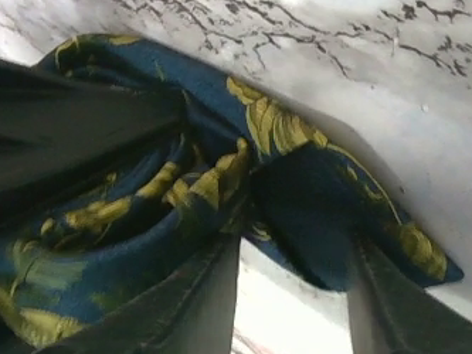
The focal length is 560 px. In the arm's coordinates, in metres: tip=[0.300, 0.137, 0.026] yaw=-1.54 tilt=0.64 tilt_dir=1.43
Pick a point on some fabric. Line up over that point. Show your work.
Fabric: at (247, 170)
Spot straight below the gripper: (303, 229)
Error right in the image ≈ -0.014 m
Error up in the image ≈ 0.018 m
Image right, in the arm's axes = (cos(yaw), sin(yaw)) = (cos(-1.54), sin(-1.54)) = (0.031, -1.000)
Image up, in the arm's axes = (-sin(yaw), cos(yaw)) = (1.000, 0.031)
Move = error right × image right + error up × image up = -0.014 × (0.031, -1.000) + 0.018 × (1.000, 0.031) = (0.018, 0.015) m
New position = tip + move = (0.300, 0.137) + (0.018, 0.015) = (0.318, 0.152) m
Length of the move = √(0.018² + 0.015²) = 0.023 m
Lined up before the move (within 0.02 m)? 0.023 ≥ 0.02, so no
